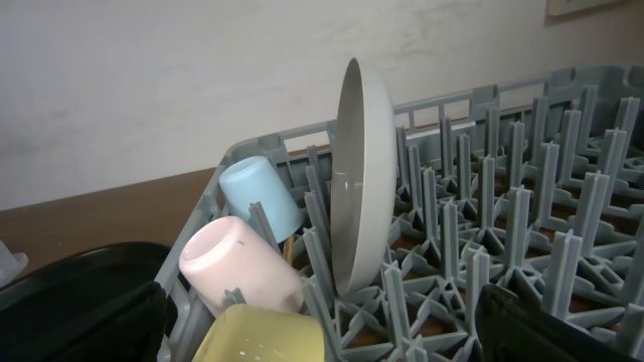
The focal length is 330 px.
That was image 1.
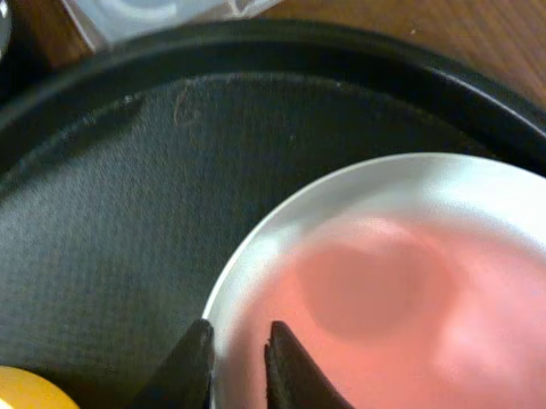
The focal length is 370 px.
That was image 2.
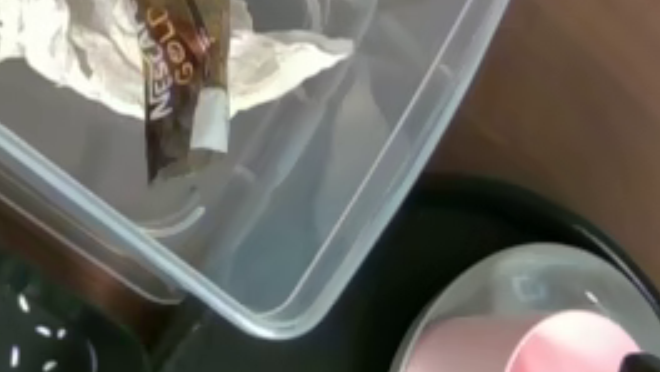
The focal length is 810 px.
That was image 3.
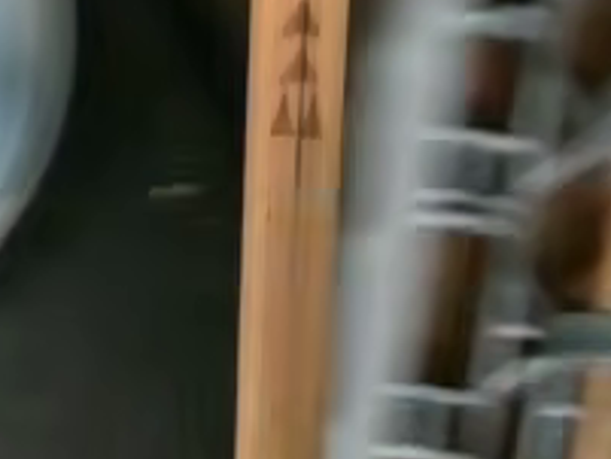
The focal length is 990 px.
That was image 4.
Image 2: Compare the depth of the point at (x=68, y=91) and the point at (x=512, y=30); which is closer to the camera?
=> the point at (x=68, y=91)
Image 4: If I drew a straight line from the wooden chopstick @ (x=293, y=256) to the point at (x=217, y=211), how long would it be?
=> 19.9 cm
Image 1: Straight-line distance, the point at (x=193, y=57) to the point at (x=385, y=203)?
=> 51.3 cm
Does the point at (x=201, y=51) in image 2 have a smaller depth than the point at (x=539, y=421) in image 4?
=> yes
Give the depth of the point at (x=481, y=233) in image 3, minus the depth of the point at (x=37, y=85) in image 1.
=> -17.2 cm
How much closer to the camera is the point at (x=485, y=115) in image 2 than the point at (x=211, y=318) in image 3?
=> 18.0 cm
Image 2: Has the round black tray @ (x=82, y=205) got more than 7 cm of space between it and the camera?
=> yes
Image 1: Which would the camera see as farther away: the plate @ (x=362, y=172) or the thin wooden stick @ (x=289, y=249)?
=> the thin wooden stick
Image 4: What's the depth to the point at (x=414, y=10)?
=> 18.4 cm
